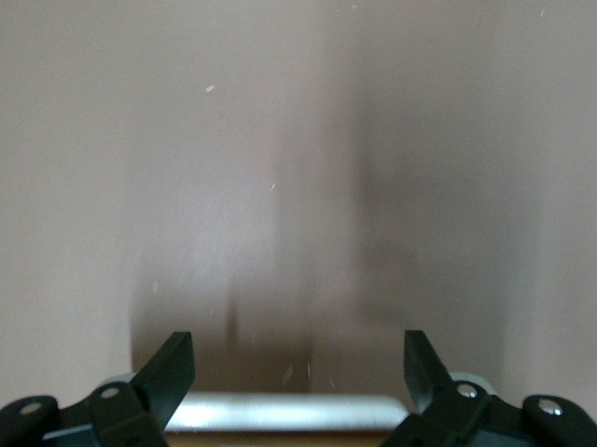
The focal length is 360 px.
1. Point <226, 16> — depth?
Somewhere near 257 mm.
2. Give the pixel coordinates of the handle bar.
<288, 412>
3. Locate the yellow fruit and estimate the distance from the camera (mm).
I can't spot any yellow fruit.
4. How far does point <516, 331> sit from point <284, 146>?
The distance is about 220 mm.
